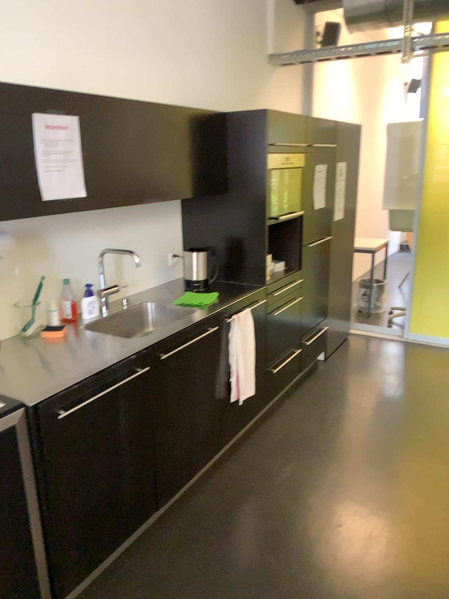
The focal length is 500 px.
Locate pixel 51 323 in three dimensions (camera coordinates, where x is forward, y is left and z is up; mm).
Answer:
(2279, 790, -138)

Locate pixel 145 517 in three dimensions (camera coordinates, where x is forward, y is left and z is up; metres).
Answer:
(2.20, 0.35, -0.99)

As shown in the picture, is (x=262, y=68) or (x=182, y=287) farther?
(x=262, y=68)

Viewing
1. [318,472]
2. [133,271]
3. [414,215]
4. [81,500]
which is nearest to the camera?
[81,500]

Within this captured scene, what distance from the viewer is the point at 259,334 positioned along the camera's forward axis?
10.0 feet

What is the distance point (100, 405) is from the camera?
1.80 m

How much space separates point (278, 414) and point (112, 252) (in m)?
1.51

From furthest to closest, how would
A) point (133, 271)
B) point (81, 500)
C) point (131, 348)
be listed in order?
point (133, 271) > point (131, 348) > point (81, 500)

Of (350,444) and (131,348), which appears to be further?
(350,444)

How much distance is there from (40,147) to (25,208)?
221 mm

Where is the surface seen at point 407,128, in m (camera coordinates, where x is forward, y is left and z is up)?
(4.34, -1.60, 1.44)

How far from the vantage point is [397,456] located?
2.76 metres

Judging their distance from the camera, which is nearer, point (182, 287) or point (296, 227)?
point (182, 287)

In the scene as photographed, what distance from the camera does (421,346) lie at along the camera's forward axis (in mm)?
4402

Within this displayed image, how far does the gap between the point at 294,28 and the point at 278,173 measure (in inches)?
79.4

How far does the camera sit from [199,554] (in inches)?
82.7

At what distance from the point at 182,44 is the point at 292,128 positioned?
0.83m

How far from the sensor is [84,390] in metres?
1.72

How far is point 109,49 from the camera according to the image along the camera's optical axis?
245 centimetres

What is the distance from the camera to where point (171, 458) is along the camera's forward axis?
2.29 m

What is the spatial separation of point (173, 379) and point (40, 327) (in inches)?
25.3

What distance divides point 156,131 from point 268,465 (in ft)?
6.00

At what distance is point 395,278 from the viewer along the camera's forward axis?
14.9 feet
